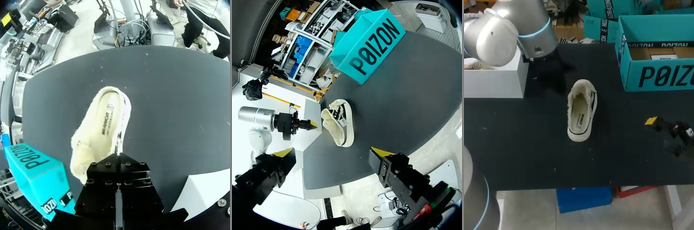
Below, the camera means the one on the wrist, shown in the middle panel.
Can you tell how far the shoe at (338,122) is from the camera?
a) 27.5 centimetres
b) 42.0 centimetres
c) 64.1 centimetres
b
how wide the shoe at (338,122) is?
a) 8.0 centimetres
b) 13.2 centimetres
b
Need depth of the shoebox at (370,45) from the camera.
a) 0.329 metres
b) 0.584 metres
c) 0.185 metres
a
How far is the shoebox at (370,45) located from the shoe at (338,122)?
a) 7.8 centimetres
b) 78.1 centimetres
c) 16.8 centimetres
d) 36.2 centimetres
d
